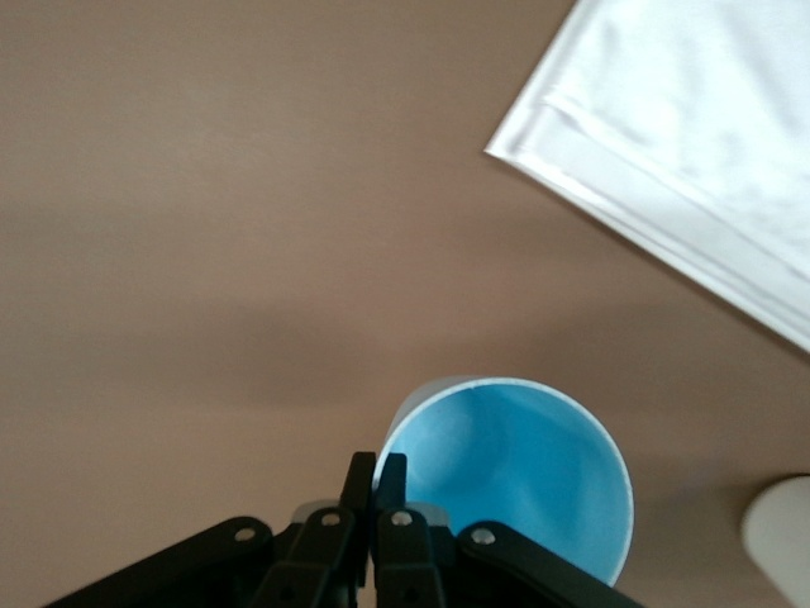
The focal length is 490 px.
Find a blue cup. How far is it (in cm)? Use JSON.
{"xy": [504, 450], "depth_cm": 20.7}
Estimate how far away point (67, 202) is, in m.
0.329
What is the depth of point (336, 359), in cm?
35.2
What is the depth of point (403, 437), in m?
0.215
